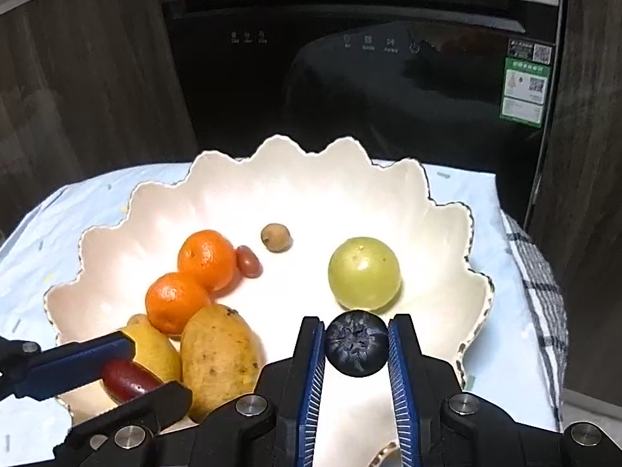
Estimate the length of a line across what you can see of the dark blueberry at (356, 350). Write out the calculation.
True span ~ 2.0 cm
Edges: (356, 310), (356, 377)
Span in the image = 377 - 310 = 67 px
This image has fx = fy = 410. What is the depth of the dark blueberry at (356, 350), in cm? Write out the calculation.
Distance = focal length * true span / span in the image = 410 * 2.0 / 67 = 12.2 cm
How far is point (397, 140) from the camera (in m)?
0.482
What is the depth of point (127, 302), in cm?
26.9
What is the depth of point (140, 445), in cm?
6.3
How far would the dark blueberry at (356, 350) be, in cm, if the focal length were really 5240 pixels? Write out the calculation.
Distance = focal length * true span / span in the image = 5240 * 2.0 / 67 = 156.4 cm
